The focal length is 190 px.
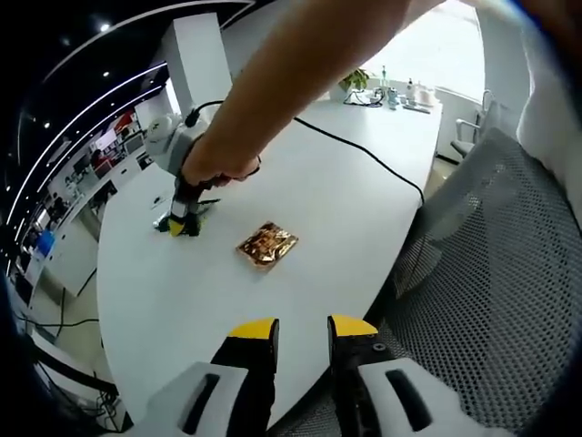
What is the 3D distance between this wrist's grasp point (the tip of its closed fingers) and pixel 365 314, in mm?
88

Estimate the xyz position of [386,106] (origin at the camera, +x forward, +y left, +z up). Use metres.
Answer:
(0.791, -0.459, 0.655)

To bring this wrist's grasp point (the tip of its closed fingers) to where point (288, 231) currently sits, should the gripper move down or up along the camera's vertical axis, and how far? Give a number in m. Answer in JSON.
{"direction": "up", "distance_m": 0.049}

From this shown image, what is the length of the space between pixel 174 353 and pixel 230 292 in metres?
0.111

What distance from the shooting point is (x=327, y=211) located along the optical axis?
281 mm

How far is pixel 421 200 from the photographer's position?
27.3 centimetres

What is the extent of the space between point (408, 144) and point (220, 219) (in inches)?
19.79

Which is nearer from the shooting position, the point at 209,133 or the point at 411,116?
the point at 209,133

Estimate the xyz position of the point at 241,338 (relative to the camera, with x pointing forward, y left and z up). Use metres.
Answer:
(0.083, 0.030, -0.054)

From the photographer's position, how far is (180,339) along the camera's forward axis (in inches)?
6.64

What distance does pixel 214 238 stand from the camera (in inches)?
10.96

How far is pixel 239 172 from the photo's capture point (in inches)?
7.97

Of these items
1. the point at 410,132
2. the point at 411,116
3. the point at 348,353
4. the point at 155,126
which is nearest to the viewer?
the point at 348,353

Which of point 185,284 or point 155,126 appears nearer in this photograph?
point 155,126

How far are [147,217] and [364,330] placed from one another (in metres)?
0.513

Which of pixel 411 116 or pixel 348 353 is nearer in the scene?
pixel 348 353

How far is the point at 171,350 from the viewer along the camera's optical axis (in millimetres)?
157

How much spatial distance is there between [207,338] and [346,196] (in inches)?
11.01

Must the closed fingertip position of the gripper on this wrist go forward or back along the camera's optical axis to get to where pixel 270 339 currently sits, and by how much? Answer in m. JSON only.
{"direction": "back", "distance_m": 0.038}

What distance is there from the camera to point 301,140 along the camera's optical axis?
50.0 cm

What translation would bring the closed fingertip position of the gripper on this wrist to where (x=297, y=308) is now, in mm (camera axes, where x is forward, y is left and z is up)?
(63, 0, -29)

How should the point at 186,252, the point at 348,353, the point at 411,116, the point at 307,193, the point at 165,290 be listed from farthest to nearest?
1. the point at 411,116
2. the point at 307,193
3. the point at 186,252
4. the point at 165,290
5. the point at 348,353

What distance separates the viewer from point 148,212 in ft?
1.267

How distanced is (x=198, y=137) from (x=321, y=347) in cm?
27.2

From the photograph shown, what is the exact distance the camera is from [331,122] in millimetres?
607

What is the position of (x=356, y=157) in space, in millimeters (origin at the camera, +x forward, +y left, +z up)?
(391, -123, 160)

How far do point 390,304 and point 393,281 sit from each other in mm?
28
